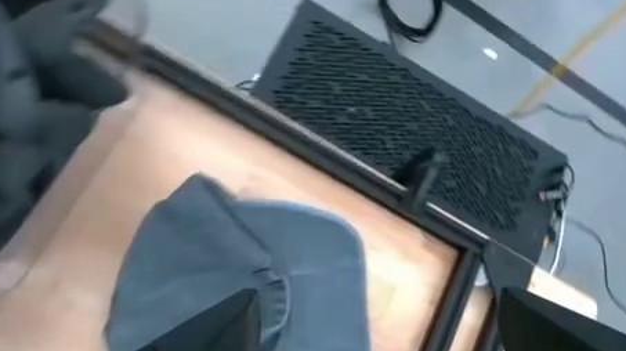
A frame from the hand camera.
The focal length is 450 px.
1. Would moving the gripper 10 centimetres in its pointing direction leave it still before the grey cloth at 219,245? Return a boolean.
True
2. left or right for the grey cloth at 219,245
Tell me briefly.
Left, no doubt.
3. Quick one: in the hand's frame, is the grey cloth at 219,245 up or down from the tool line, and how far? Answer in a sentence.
It's 8.7 centimetres down in the gripper's frame.
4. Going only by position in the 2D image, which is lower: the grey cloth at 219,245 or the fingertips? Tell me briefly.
The fingertips are lower in the 2D image.
